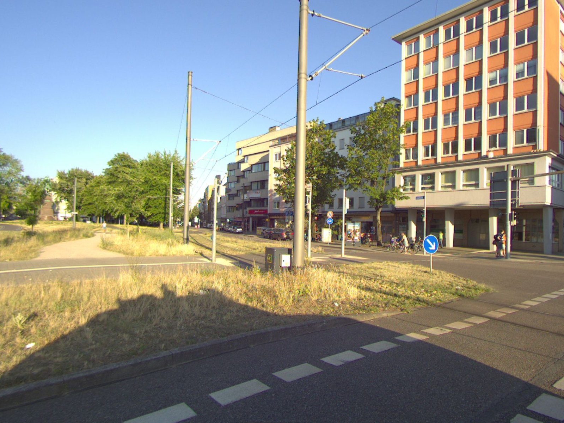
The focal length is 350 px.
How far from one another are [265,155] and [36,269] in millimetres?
70036

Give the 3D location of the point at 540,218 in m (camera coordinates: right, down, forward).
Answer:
(22.56, 0.58, 31.05)

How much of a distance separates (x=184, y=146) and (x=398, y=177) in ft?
82.4

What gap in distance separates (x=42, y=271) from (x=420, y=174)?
3625cm

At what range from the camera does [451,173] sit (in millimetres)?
34597

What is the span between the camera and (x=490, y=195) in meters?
25.8

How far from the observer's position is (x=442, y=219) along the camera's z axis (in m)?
37.4

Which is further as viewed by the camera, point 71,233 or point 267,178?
point 267,178

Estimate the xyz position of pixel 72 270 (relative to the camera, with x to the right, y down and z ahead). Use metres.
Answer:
(-5.04, 1.37, 8.17)

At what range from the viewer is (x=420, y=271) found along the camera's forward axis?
408 inches

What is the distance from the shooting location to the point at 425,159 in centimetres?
3708

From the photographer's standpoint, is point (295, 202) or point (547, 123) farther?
point (547, 123)

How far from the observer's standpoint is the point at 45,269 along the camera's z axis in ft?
27.8

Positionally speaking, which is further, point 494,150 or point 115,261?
point 494,150

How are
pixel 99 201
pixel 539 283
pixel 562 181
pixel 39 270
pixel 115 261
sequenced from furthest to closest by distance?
pixel 99 201 → pixel 562 181 → pixel 115 261 → pixel 539 283 → pixel 39 270

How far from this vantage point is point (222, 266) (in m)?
8.98

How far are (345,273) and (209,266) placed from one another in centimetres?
385

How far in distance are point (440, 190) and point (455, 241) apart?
6461 mm

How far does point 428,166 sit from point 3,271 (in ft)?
119

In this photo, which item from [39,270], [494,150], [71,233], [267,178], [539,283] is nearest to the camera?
[39,270]

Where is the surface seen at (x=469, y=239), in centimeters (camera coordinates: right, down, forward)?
(2088, 307, 3946)

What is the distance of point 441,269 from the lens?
424 inches

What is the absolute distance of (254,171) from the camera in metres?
79.9
